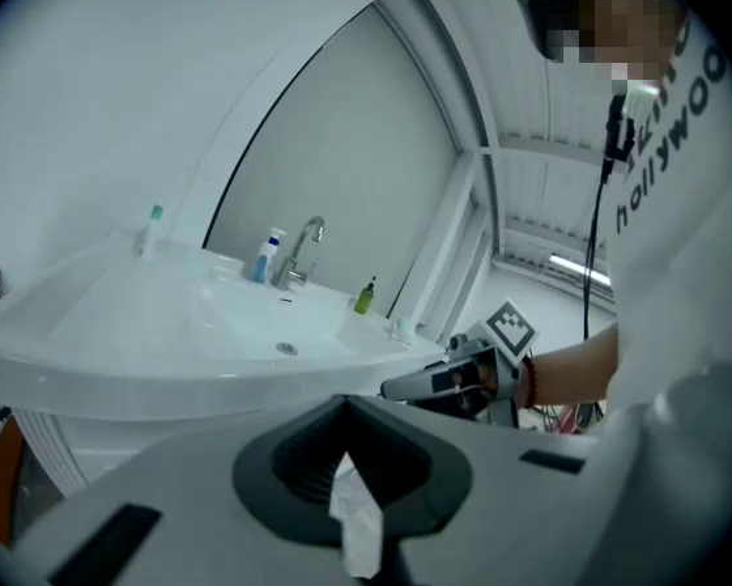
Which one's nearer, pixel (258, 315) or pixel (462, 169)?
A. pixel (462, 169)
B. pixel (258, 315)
B
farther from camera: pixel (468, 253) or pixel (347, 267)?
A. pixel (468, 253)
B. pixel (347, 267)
A
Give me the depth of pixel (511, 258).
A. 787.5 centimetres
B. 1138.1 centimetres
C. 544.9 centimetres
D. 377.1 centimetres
D
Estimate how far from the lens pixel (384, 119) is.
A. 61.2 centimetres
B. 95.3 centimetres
B
